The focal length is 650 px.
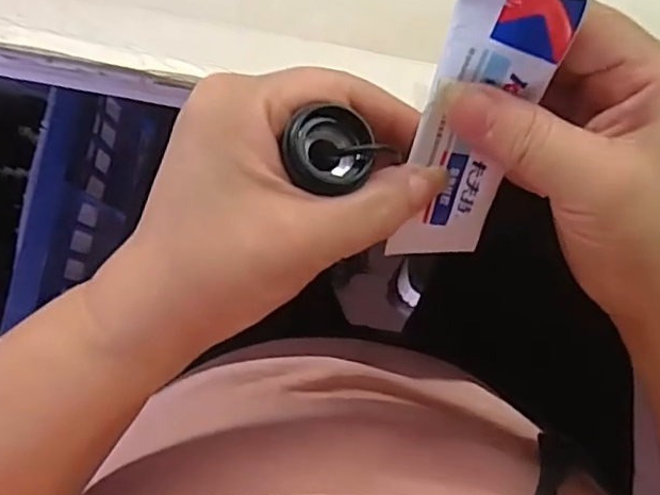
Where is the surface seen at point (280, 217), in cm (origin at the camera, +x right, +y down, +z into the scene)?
(-1.3, -0.9, 19.1)

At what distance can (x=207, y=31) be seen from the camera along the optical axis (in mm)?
266

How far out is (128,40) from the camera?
26.3 cm

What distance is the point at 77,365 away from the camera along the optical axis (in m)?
0.211

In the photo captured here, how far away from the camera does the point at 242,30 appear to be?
0.876 feet

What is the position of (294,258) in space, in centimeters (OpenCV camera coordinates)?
(-0.9, 0.3, 19.1)

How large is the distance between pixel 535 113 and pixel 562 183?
0.023m

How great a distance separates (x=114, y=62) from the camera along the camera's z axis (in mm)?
263

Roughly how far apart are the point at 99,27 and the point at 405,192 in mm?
143

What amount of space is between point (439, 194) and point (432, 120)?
2.7cm

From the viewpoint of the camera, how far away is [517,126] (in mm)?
194

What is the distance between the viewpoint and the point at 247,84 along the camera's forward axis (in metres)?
0.198

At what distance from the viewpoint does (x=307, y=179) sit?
7.82 inches

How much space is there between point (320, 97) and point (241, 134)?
0.088 feet

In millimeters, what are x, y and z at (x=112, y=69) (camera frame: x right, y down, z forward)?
(-83, -70, 267)

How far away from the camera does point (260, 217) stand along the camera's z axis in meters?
0.190

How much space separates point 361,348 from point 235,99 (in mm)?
199
